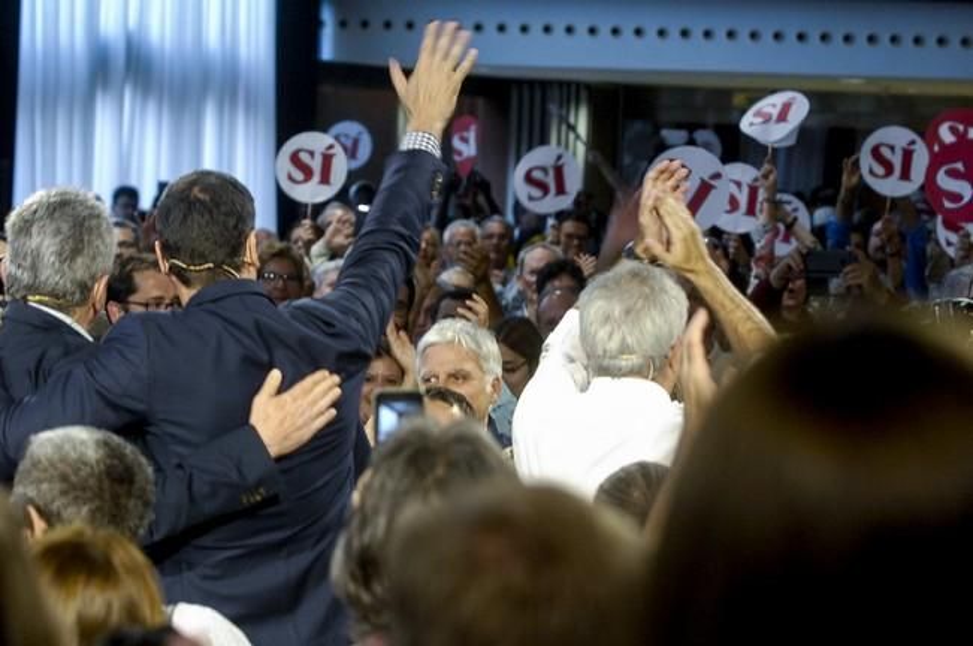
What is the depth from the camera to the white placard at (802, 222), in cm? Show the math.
Edge pixels: (786, 192), (784, 256)
Actual size across the view ≈ 38.3 cm
Apparent size = √((786 − 784)² + (256 − 192)²) = 64 px
Focal length ≈ 2000 px
Distance = focal length × actual size / apparent size = 2000 × 38.3 / 64 = 1196.9 cm
